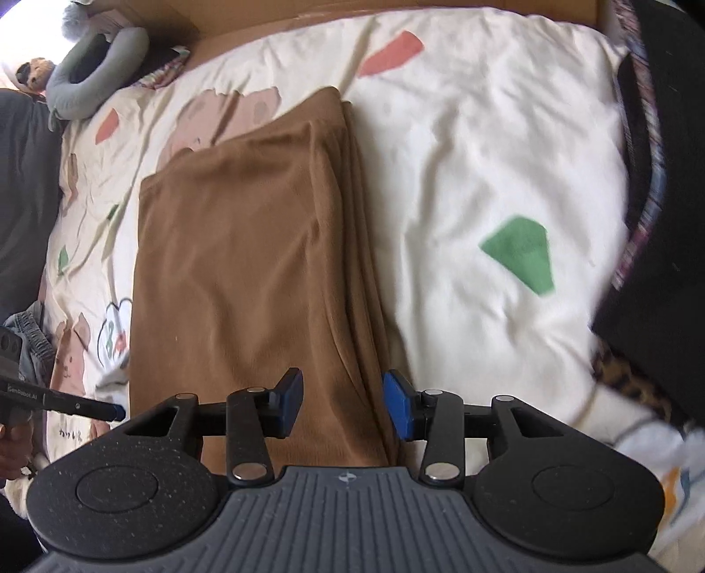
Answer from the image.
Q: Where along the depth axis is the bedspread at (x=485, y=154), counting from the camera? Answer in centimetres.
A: 20.8 cm
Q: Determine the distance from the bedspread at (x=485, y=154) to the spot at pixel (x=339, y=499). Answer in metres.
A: 0.234 m
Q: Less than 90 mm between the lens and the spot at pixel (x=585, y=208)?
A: nope
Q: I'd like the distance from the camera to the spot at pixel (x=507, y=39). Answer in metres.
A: 0.211 m
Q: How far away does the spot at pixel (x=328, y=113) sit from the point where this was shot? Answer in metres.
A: 0.243 m
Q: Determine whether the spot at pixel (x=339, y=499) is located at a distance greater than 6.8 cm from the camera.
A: nope
